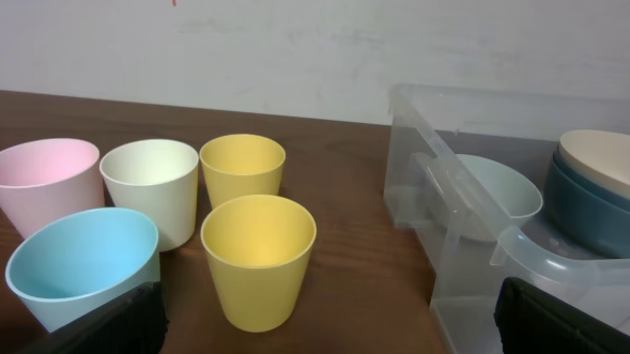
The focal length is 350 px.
- the spot at [270, 216] observed depth: 270 mm.
- farther item, the spot at [92, 287] vs the spot at [210, 165]: The spot at [210, 165].
- farther-by the spot at [196, 148] vs the spot at [452, 225]: 245 mm.
- closest to lens, the spot at [114, 91] or the spot at [427, 240]: The spot at [427, 240].
- d(the spot at [92, 287], the spot at [270, 216]): 133 mm.
